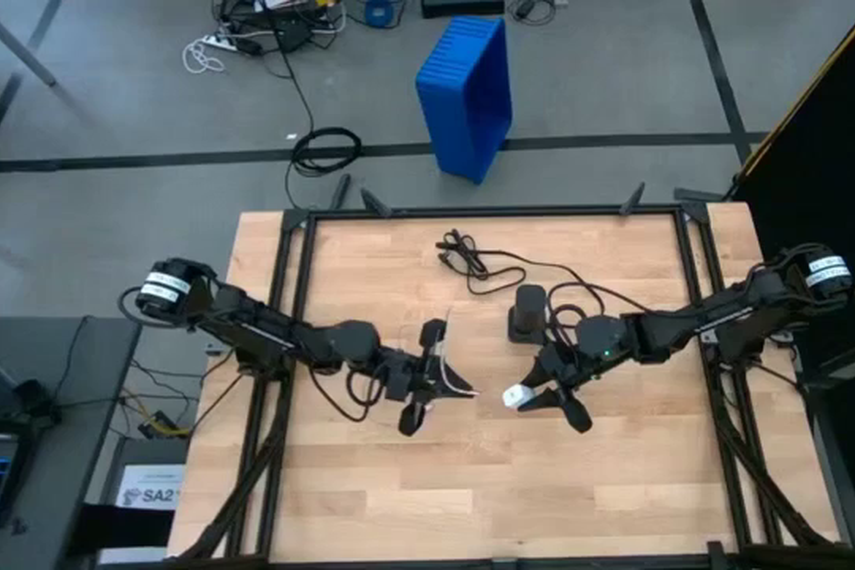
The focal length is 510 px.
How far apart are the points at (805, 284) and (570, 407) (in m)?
0.379
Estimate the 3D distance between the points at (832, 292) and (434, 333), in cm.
55.6
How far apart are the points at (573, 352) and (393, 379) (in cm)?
29.2
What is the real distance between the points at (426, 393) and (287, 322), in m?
0.239
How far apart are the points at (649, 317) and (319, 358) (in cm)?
52.6
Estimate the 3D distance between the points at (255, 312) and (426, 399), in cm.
28.4
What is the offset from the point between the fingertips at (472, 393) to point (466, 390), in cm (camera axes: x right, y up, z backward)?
-1.0, 0.6, 0.5
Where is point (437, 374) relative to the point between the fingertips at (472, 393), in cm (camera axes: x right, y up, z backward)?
-5.4, 3.2, 1.2
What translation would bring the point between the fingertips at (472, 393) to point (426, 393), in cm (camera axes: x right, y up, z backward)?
-7.1, 0.3, 1.5
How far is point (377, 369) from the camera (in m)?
0.803
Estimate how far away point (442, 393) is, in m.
0.800
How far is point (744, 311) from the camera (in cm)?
71.3
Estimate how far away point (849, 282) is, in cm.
67.1
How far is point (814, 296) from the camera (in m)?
0.690
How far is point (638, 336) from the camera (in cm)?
80.0
